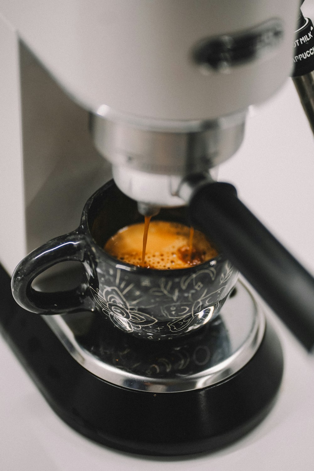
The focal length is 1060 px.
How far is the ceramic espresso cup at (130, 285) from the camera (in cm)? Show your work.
Opposite edges: (55, 237), (190, 331)
Physical span ≈ 9.1 cm
Span in pixels = sqrt((190 - 55)^2 + (331 - 237)^2) = 165 px
Depth = focal length * physical span / span in pixels = 1060 * 9.1 / 165 = 58.5 cm
